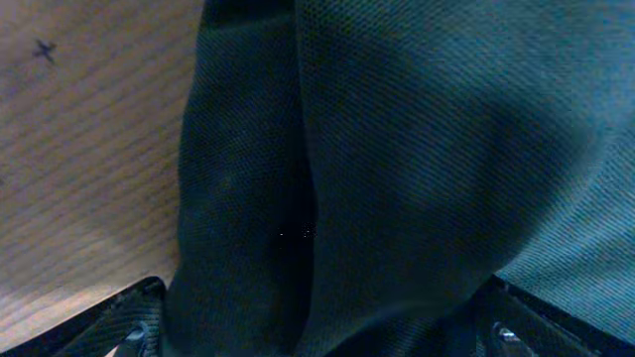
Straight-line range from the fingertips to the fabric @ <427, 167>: 5.0 cm.
